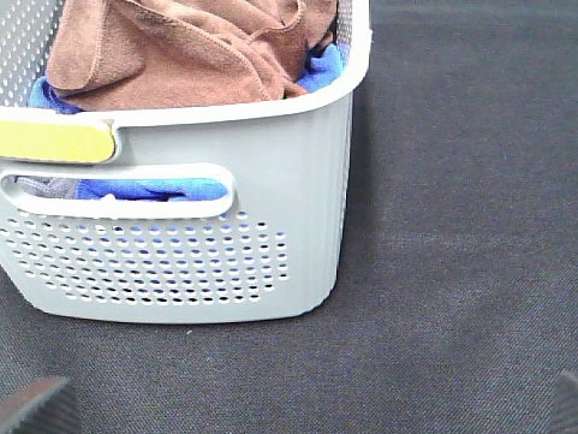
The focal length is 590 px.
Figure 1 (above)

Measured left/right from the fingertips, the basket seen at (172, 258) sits 8.3 centimeters to the left.
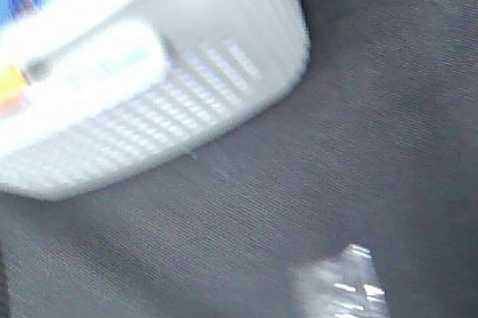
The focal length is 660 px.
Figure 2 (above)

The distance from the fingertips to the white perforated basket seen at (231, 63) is 24.3 centimeters.
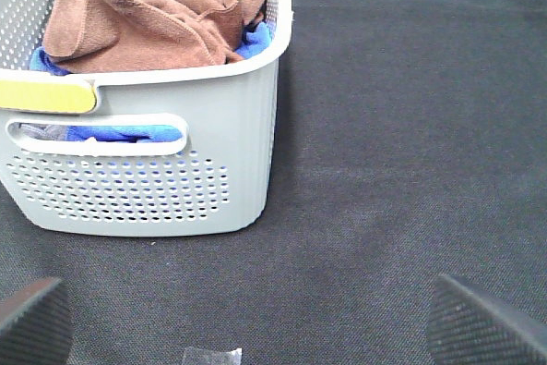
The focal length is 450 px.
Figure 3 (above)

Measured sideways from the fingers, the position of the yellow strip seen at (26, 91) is 13.3 centimeters to the left.
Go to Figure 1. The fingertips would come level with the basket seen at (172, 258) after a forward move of 23.8 centimeters.
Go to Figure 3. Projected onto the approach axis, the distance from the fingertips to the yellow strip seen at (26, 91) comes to 18.2 centimeters.
